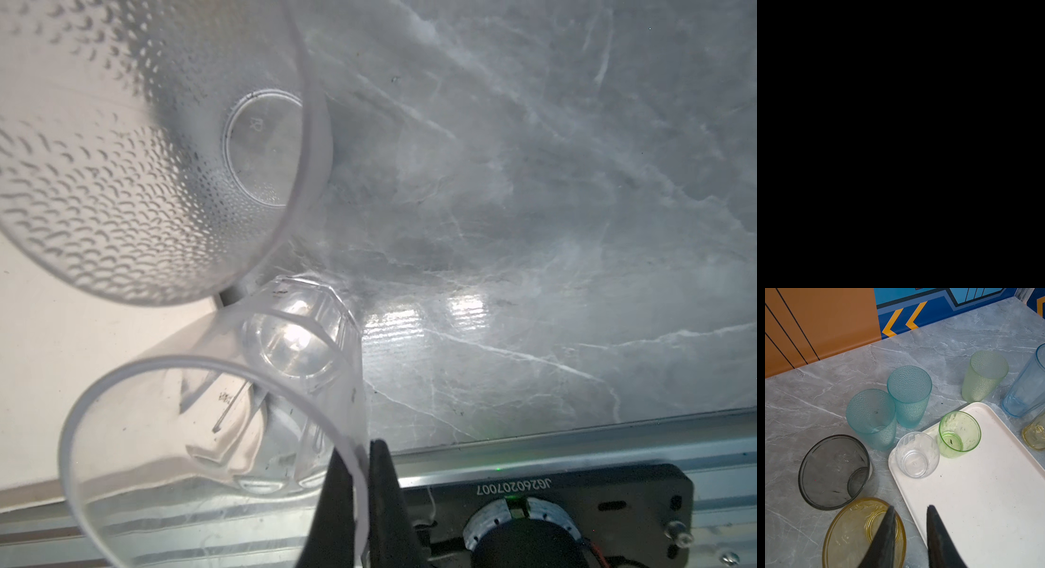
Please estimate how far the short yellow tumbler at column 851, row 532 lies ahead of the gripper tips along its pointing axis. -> roughly 4.1 cm
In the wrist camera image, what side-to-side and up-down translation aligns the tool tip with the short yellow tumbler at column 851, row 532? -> left 6.3 cm, then down 8.2 cm
